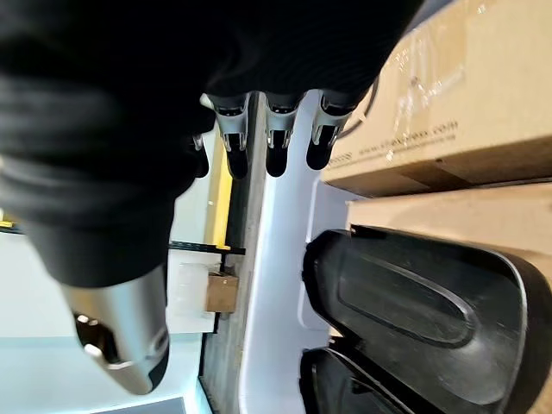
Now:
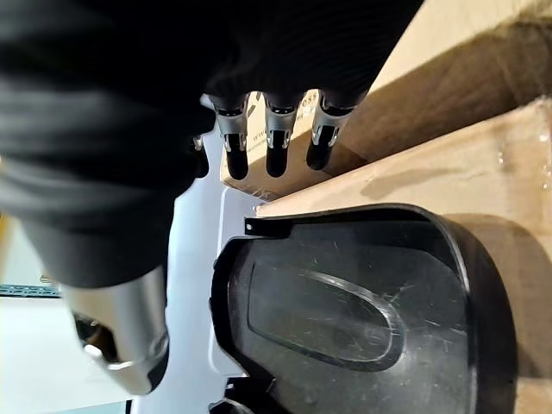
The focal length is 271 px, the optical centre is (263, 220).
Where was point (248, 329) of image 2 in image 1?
[338, 301]
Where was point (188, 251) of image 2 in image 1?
[283, 231]
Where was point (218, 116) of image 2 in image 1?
on the gripper
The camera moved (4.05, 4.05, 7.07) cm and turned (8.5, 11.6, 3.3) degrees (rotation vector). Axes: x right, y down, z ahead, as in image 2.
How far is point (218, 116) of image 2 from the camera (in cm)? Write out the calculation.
Same point in image 1: it moves with the camera, so can't triangulate
Estimated depth ≈ 13.8 cm
